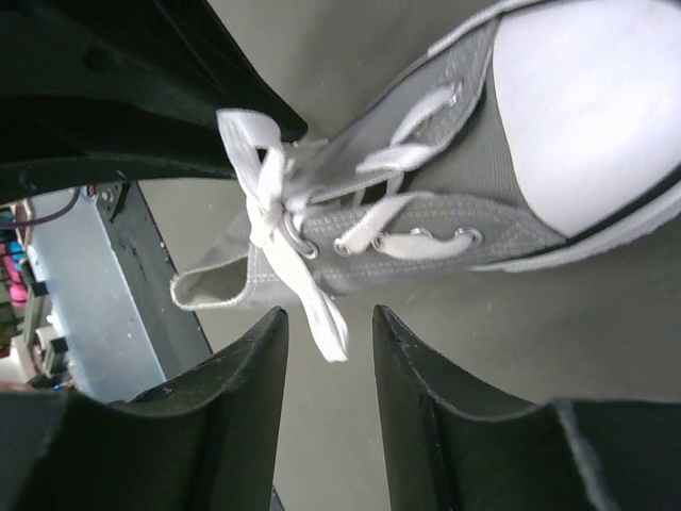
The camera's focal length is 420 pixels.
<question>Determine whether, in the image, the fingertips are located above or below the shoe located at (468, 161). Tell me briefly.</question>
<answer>The fingertips appear below the shoe located at (468, 161) in the image.</answer>
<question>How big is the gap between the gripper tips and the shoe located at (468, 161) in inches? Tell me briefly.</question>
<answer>The distance separating the shoe located at (468, 161) from the fingertips is 2.8 inches.</answer>
